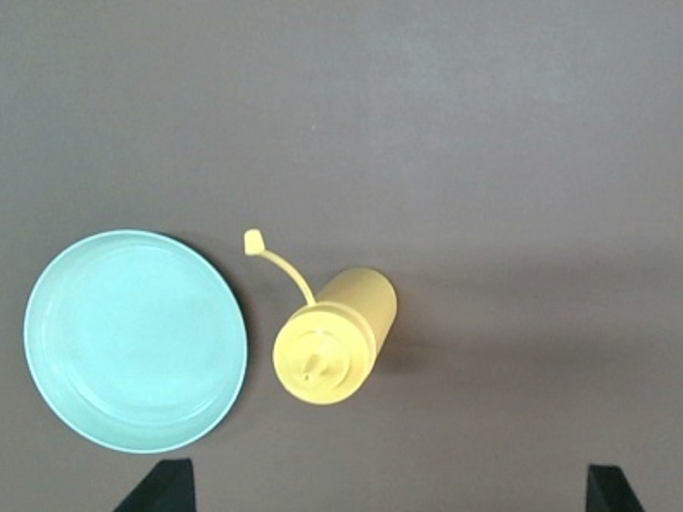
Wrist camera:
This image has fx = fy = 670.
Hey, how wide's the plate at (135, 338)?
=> 7.8 inches.
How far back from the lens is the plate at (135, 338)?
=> 23.3 inches.
